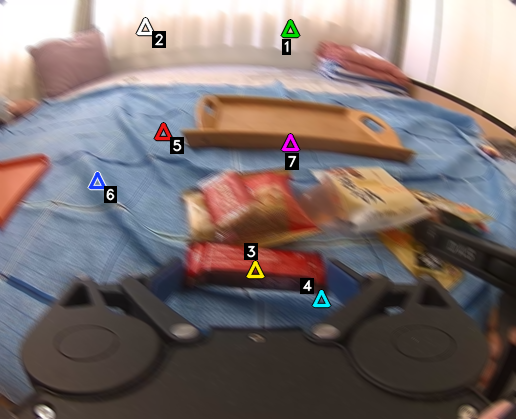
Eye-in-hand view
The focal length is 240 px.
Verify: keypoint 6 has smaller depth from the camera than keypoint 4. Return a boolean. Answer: False
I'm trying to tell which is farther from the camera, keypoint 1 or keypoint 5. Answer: keypoint 1
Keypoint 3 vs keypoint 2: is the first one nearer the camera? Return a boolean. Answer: True
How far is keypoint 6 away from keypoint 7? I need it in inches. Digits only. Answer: 9.7
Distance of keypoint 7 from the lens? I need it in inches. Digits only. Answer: 12.7
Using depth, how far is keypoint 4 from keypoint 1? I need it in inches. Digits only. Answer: 67.2
